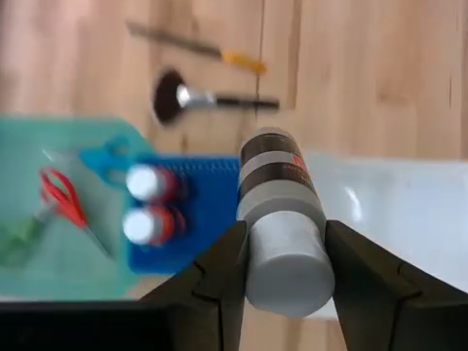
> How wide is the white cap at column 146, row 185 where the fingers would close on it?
3.2 centimeters
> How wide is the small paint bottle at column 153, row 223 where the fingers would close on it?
3.4 centimeters
